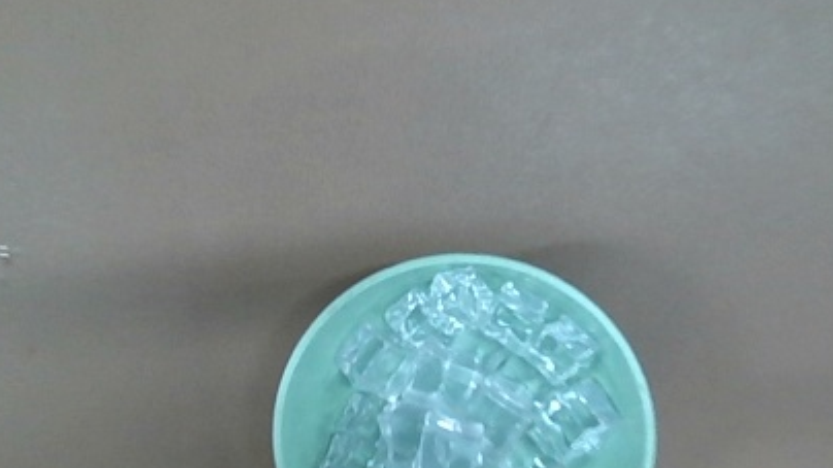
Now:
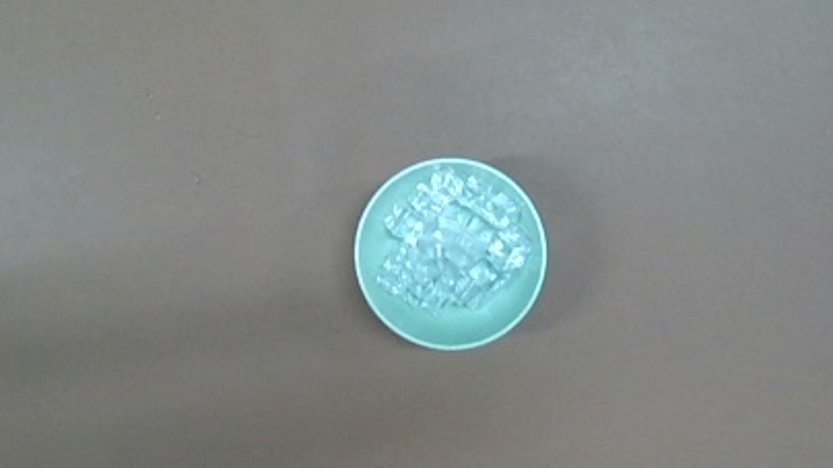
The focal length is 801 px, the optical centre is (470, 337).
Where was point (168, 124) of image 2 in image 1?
out of view
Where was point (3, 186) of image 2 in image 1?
out of view
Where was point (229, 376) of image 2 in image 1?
out of view
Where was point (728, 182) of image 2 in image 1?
out of view
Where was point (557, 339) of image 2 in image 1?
out of view
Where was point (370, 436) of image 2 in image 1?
out of view
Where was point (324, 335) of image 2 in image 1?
out of view
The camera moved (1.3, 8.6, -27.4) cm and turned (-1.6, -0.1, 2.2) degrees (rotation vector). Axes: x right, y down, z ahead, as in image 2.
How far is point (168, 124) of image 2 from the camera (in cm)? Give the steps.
Same point in image 1: out of view, so can't triangulate
Depth ≈ 59.5 cm
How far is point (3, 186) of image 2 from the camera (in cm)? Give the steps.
Same point in image 1: out of view, so can't triangulate
Depth ≈ 61.0 cm
